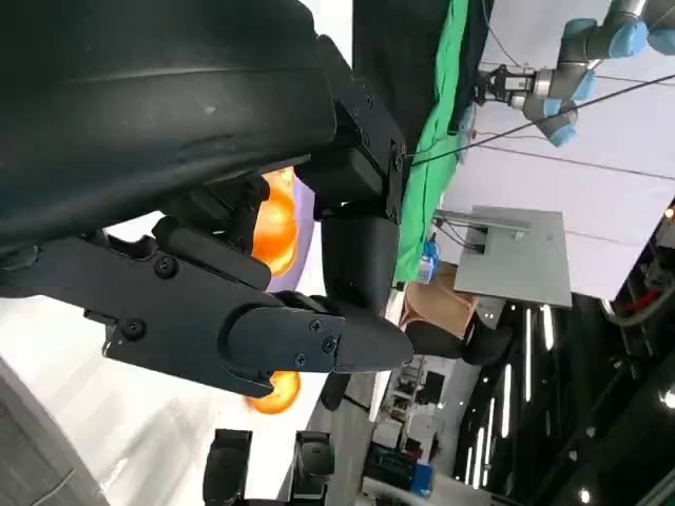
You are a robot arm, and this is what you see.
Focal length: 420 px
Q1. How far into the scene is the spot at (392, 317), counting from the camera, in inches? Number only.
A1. 49.9

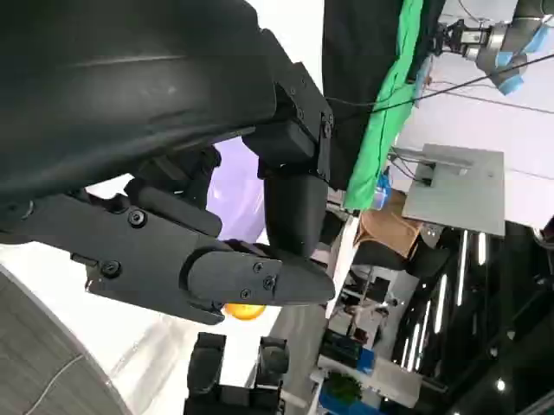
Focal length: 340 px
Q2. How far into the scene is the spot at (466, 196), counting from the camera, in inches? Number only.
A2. 53.3

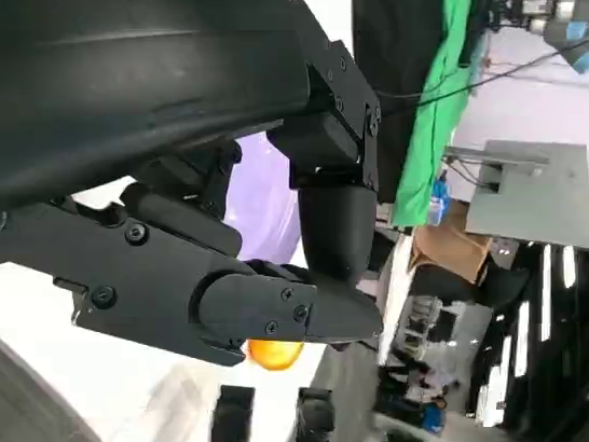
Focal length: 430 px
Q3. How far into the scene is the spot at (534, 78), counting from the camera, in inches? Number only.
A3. 76.6

